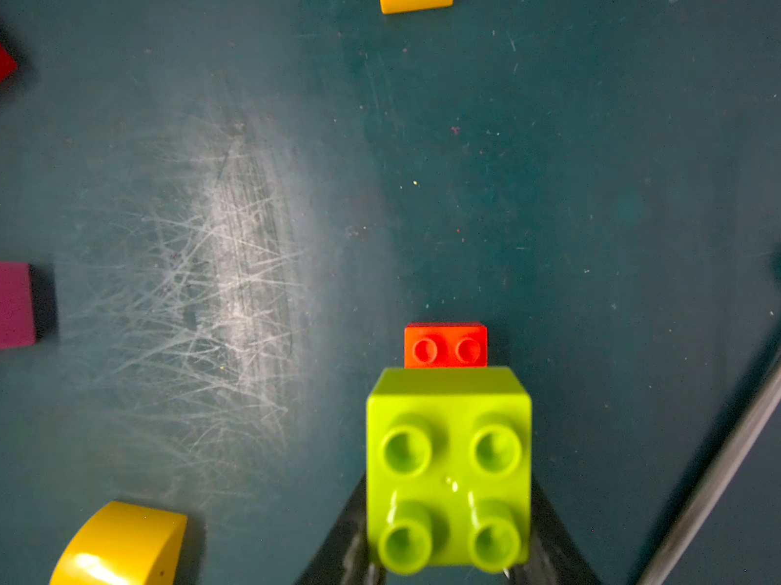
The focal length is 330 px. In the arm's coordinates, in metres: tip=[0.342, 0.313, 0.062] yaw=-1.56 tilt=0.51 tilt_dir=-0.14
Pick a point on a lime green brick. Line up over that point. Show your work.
Lime green brick: at (448, 468)
Spot straight below the gripper: (439, 474)
Gap right in the picture ≈ -0.001 m
Gap up in the picture ≈ 0.015 m
Picture right, in the arm's axes = (cos(yaw), sin(yaw)) = (cos(-1.56), sin(-1.56)) = (0.011, -1.000)
Picture up, in the arm's axes = (-sin(yaw), cos(yaw)) = (1.000, 0.011)
Move = gap right × picture right + gap up × picture up = -0.001 × (0.011, -1.000) + 0.015 × (1.000, 0.011) = (0.015, 0.001) m
Target = tip + move = (0.342, 0.313) + (0.015, 0.001) = (0.357, 0.314) m
Length of the move = √(0.015² + 0.001²) = 0.015 m
Already lined up (within 0.02 m)? 0.015 < 0.02, so yes
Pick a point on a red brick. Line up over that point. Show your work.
Red brick: at (445, 345)
Spot straight below the gripper: (439, 474)
Gap right in the picture ≈ 0.004 m
Gap up in the picture ≈ 0.031 m
Picture right, in the arm's axes = (cos(yaw), sin(yaw)) = (cos(-1.56), sin(-1.56)) = (0.011, -1.000)
Picture up, in the arm's axes = (-sin(yaw), cos(yaw)) = (1.000, 0.011)
Move = gap right × picture right + gap up × picture up = 0.004 × (0.011, -1.000) + 0.031 × (1.000, 0.011) = (0.031, -0.004) m
Target = tip + move = (0.342, 0.313) + (0.031, -0.004) = (0.373, 0.309) m
Length of the move = √(0.031² + (-0.004)²) = 0.031 m
Already lined up (within 0.02 m)? 0.031 ≥ 0.02, so no
